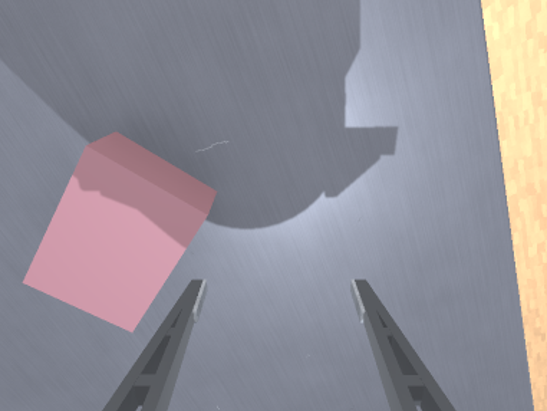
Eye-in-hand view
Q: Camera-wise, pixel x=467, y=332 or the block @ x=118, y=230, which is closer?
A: It looks like the block @ x=118, y=230 is nearer.
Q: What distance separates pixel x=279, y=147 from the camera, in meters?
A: That's 0.167 meters.
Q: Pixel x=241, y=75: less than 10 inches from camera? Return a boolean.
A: true
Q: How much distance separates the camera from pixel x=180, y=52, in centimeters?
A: 15.1 centimeters.
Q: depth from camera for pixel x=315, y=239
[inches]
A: Close to 7.3 inches.
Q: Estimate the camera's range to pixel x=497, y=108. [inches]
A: Approximately 41.0 inches.
